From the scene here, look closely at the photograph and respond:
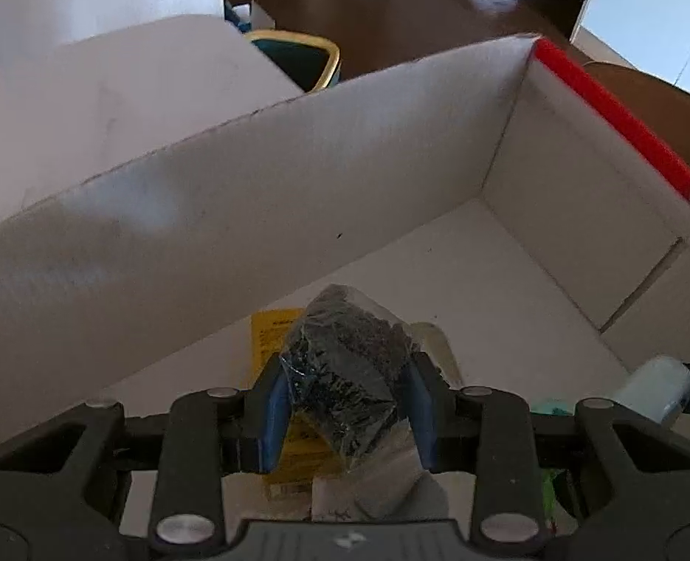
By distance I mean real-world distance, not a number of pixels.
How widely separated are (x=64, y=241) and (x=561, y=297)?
22.9 centimetres

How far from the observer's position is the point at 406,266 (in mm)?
270

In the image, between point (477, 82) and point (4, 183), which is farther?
point (4, 183)

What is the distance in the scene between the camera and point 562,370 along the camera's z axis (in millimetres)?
248

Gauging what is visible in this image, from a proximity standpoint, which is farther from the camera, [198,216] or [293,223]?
[293,223]

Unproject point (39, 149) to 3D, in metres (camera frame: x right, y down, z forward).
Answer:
(-0.186, -0.076, 0.293)

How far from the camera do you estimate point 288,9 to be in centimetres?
171.1

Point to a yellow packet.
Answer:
[274,333]

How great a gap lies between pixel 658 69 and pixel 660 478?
1840 millimetres

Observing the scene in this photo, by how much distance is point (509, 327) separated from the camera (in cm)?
25.8

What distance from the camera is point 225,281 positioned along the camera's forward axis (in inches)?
8.66

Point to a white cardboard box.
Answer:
(178, 215)

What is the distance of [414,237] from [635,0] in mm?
1667

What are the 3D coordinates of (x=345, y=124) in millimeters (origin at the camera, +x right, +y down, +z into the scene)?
(0, -55, 190)

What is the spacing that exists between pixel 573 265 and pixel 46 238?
227 mm

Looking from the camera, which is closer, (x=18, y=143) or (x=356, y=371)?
(x=356, y=371)

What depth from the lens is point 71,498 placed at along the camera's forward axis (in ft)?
0.209

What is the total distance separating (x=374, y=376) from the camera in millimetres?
146

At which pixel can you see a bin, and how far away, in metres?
(298, 57), 1.094 metres

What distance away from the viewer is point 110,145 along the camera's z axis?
29.8cm
